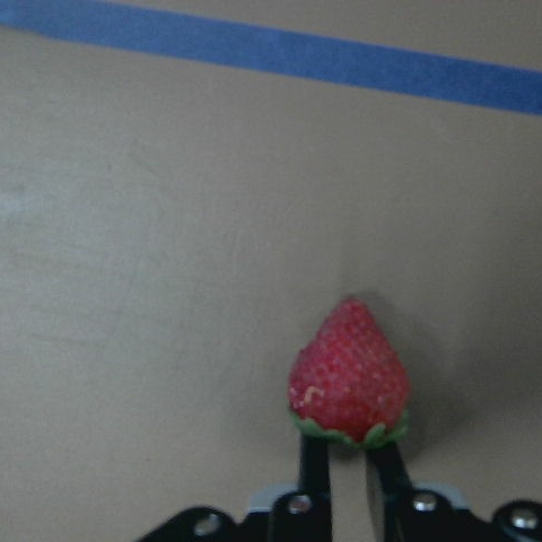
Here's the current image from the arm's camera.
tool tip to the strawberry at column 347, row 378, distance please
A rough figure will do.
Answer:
The fingertips are 4 centimeters from the strawberry at column 347, row 378.
